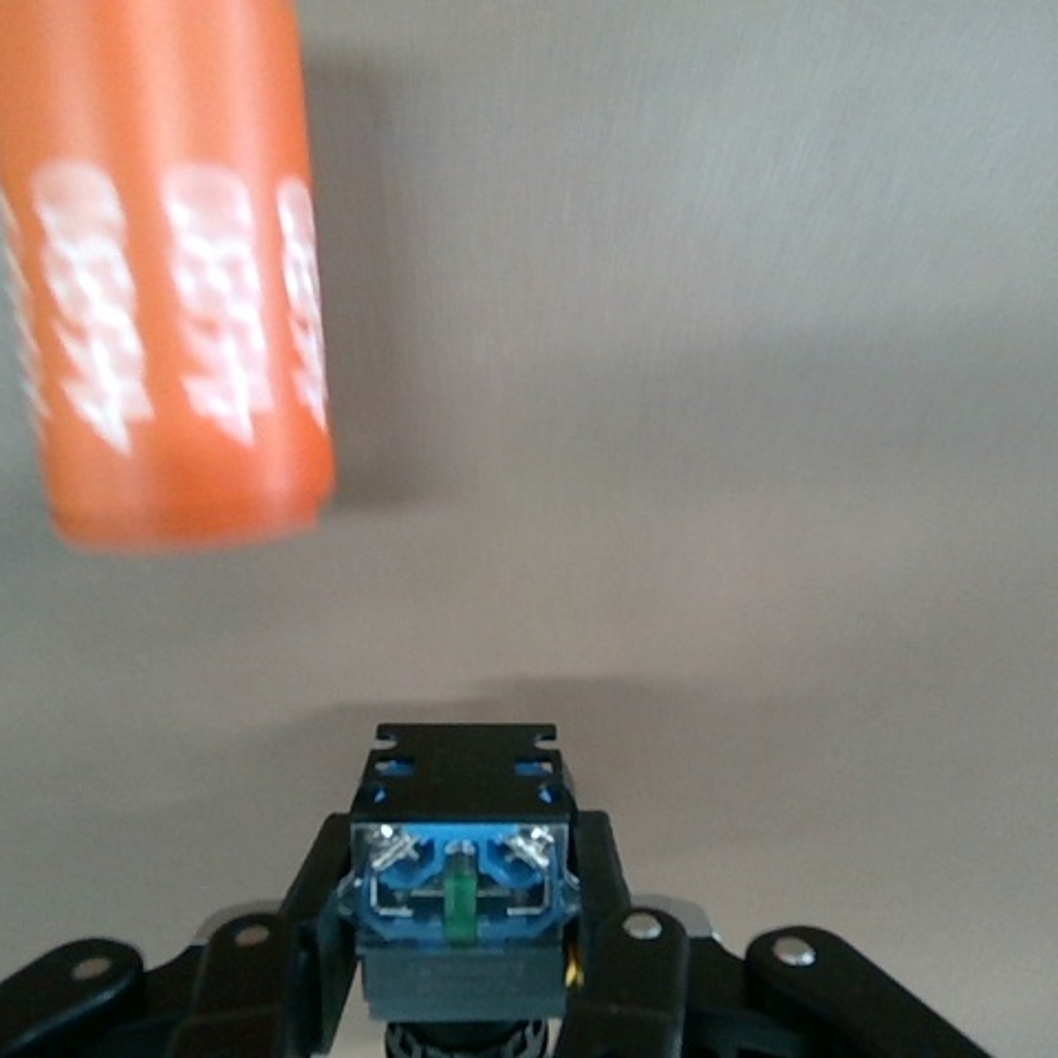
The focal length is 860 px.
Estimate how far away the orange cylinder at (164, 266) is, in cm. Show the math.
Actual size ≈ 4.3 cm
Endpoints: (12, 279), (313, 254)
Apparent size = √((313 − 12)² + (279 − 254)²) = 302 px
Depth = focal length × actual size ÷ apparent size = 860 × 4.3 ÷ 302 = 12.2 cm
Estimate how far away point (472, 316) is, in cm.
16.3
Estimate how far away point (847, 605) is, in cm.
18.5
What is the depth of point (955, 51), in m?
0.160
